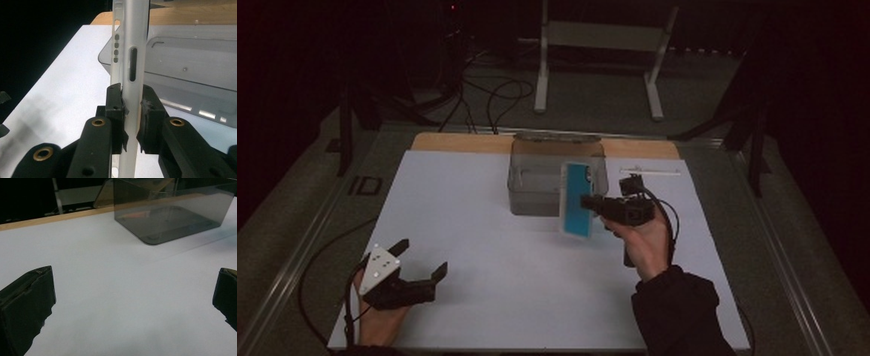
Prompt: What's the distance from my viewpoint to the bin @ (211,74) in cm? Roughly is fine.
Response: ~28 cm

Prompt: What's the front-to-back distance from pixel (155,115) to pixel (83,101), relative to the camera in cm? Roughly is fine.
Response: ~30 cm

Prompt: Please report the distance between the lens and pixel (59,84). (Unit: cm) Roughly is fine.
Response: ~46 cm

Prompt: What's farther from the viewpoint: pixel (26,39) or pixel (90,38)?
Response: pixel (26,39)

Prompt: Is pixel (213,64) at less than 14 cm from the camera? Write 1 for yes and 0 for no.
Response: 0

